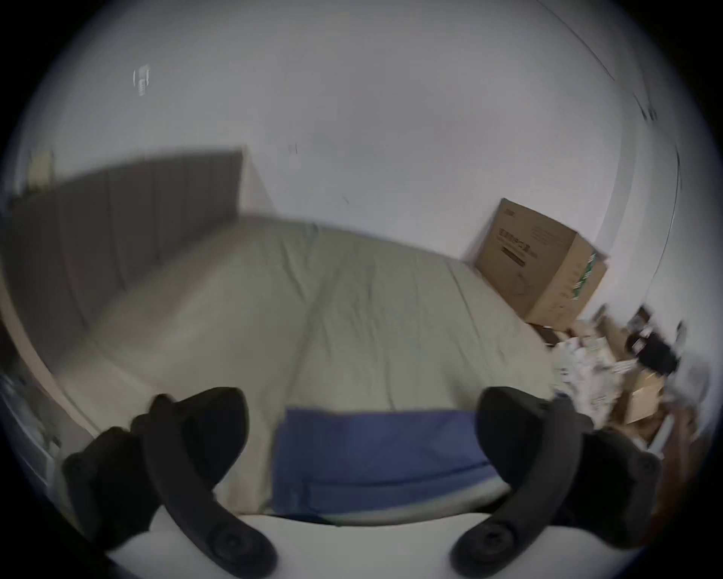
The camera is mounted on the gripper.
The photo places the spot at pixel (459, 126) at a depth of 85 centimetres.
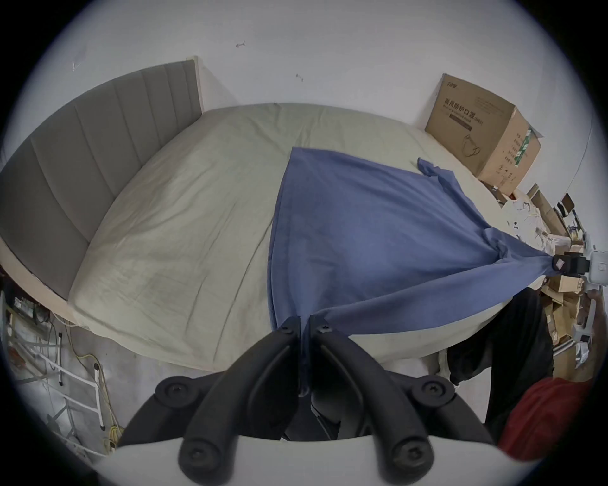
The photo places the spot at pixel (167, 122) at a depth of 49 centimetres.
